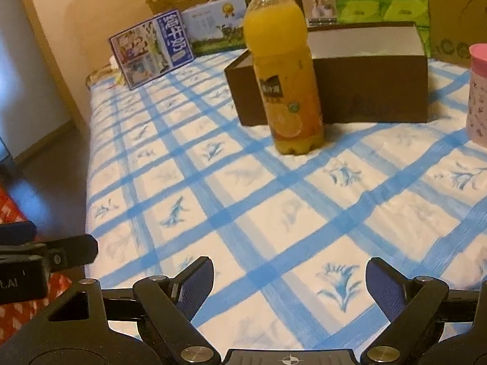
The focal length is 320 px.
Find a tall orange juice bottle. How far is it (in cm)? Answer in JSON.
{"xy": [275, 27], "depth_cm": 37.5}
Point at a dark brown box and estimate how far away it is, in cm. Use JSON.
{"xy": [372, 69], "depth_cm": 44.8}
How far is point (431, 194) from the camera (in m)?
0.362
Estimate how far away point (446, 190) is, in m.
0.361
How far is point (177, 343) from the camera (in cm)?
6.0
